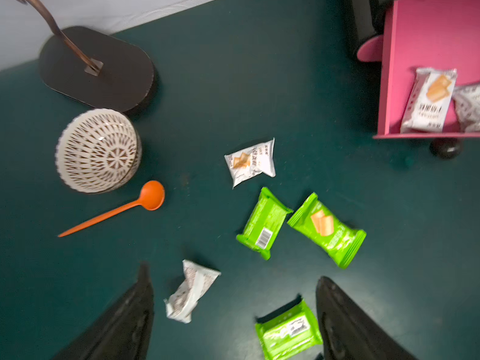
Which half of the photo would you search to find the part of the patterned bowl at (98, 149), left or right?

Left

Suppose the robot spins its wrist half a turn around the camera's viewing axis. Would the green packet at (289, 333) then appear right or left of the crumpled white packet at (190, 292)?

Left

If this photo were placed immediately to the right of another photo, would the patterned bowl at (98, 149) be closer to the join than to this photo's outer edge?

Yes

